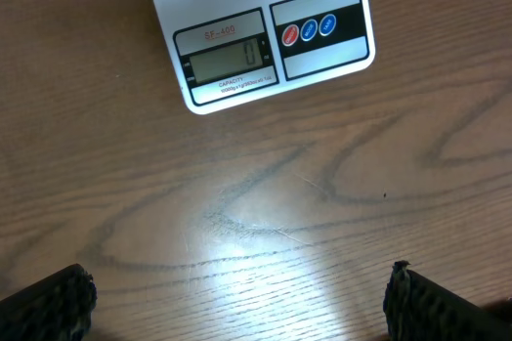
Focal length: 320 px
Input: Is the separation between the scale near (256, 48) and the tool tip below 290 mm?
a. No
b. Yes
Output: b
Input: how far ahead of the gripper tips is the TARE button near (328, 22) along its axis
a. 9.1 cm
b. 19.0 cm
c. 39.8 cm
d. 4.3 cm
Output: b
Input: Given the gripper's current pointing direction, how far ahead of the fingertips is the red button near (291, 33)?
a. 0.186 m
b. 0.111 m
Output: a
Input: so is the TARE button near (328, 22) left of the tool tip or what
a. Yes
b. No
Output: b
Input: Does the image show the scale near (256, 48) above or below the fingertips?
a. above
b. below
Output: a
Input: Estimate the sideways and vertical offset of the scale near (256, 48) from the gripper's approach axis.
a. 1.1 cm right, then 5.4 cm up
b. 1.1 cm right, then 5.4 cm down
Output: a
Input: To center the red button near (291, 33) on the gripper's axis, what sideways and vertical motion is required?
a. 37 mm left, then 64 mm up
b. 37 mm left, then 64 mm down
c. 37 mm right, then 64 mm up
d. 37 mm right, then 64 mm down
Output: c
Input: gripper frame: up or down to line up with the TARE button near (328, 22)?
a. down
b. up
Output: b
